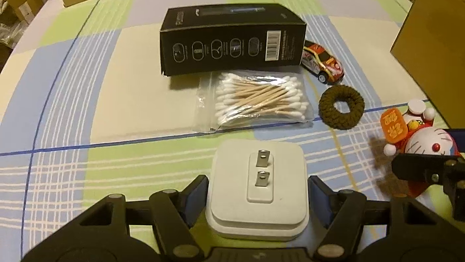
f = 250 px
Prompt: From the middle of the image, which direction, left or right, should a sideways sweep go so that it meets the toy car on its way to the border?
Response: right

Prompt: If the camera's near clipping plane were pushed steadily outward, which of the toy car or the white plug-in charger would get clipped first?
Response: the white plug-in charger

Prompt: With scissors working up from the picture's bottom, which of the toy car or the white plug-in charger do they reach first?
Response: the white plug-in charger

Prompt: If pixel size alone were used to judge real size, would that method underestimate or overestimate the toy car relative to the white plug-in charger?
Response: underestimate

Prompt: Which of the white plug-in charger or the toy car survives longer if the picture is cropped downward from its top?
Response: the white plug-in charger

